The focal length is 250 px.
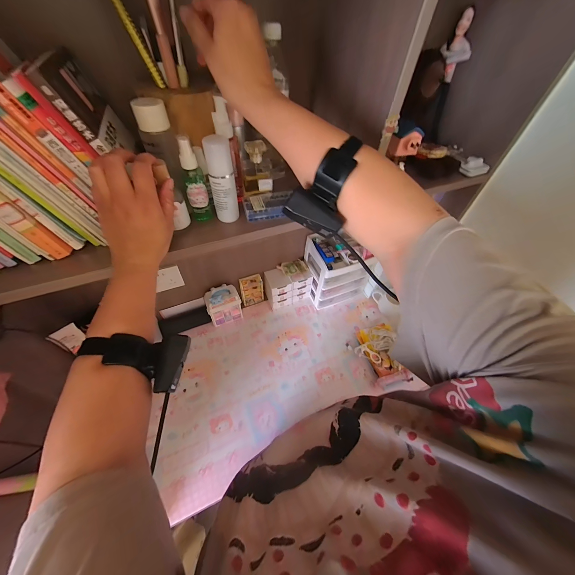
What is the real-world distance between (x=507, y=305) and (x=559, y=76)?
23.79 inches

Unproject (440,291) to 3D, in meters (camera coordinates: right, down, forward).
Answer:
(0.141, 0.003, 0.225)

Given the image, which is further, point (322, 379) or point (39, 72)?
point (322, 379)

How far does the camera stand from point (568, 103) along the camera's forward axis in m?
0.403

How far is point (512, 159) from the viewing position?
1.871 feet

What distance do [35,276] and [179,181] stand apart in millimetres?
255

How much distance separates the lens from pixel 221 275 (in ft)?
2.750

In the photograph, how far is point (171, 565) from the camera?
0.678 ft

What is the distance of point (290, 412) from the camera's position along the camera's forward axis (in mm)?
720

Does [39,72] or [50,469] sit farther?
[39,72]

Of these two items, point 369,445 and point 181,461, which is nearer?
point 369,445

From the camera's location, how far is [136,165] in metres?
0.295

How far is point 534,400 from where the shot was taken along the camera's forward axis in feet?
0.499

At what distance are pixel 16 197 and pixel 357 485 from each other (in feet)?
1.578

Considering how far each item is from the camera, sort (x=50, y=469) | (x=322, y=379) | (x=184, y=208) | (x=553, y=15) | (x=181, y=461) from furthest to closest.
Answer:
(x=322, y=379)
(x=181, y=461)
(x=553, y=15)
(x=184, y=208)
(x=50, y=469)

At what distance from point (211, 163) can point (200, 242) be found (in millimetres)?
146

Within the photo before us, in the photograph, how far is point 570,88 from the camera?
1.331 feet

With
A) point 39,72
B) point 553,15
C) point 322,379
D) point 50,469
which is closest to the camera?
point 50,469

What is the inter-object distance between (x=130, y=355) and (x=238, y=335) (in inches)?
22.68

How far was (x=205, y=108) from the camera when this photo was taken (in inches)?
14.63

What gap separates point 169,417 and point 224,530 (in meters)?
0.549

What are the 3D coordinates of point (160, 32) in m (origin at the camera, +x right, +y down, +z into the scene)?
(-0.164, -0.329, 0.317)

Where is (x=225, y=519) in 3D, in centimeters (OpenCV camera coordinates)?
(-5.9, 22.3, 23.6)
